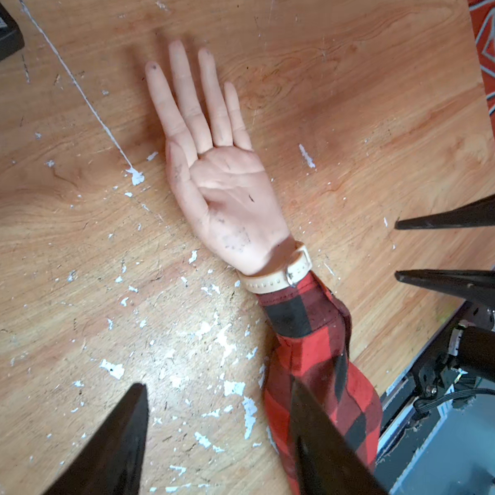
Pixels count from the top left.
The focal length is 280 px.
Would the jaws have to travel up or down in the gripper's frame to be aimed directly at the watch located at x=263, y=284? down
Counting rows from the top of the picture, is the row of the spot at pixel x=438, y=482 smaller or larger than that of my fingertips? larger
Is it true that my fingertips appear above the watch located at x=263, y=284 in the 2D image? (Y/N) N
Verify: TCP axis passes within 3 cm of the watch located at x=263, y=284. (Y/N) N
